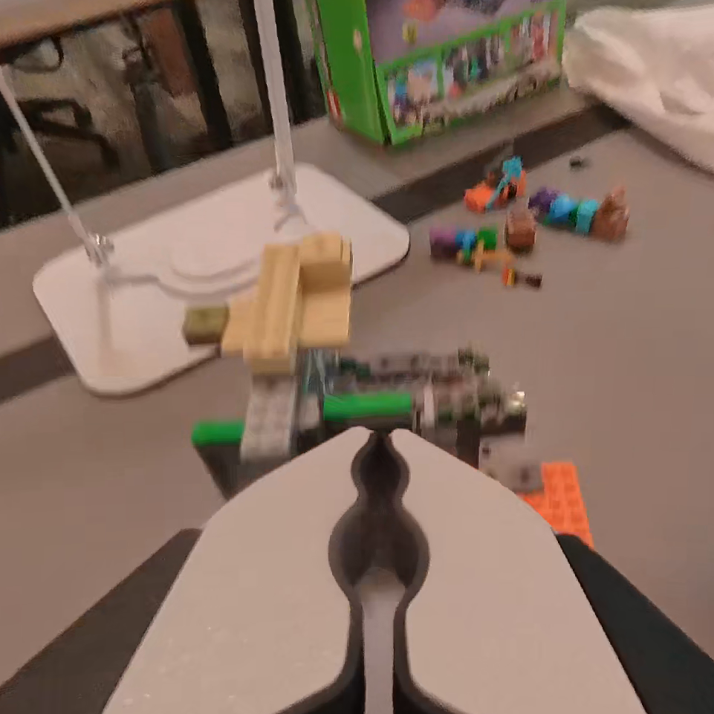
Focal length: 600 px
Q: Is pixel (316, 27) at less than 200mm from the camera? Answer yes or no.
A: no
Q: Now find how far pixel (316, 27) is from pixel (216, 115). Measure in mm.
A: 1579mm
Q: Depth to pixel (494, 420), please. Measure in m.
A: 0.210m
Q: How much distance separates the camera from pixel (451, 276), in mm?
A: 396mm
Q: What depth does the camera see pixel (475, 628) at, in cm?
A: 7.2cm
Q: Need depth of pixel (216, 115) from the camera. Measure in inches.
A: 79.1in
